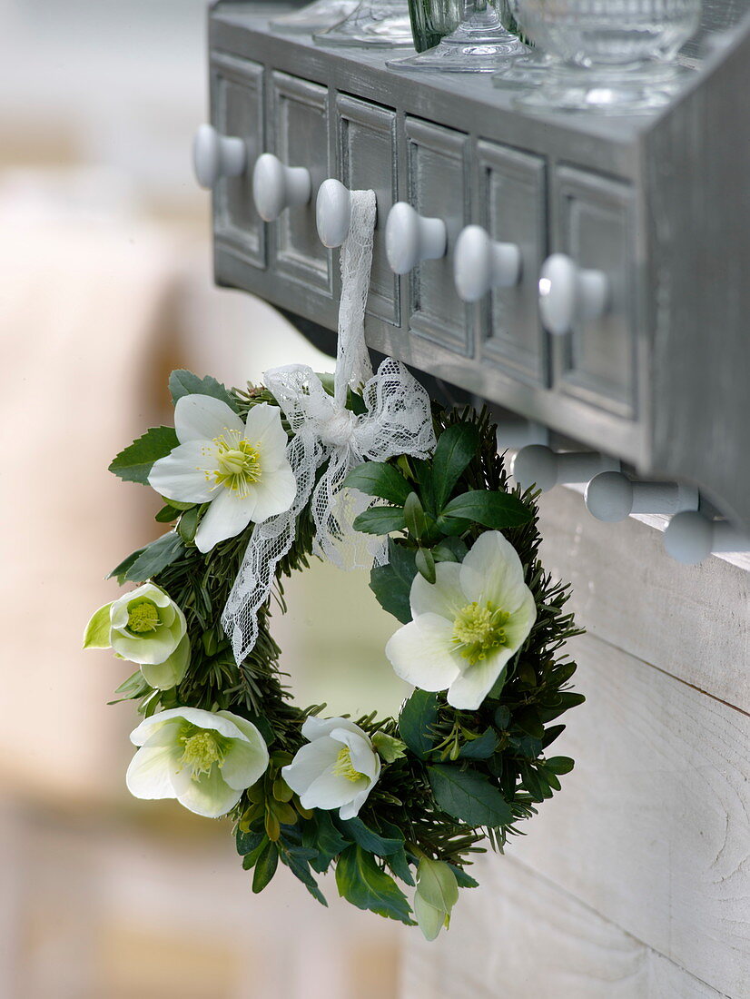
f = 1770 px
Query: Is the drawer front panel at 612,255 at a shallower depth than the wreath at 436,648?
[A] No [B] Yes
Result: B
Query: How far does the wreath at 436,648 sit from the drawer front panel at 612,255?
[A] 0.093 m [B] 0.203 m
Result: B
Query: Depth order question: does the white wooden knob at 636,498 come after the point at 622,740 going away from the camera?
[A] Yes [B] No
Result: B
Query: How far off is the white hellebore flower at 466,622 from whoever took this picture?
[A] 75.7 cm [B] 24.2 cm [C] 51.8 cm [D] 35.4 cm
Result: A
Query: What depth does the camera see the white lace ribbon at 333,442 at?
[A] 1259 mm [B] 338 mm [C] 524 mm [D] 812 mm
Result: D
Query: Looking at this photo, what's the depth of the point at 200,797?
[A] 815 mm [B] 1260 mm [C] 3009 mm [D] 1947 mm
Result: A
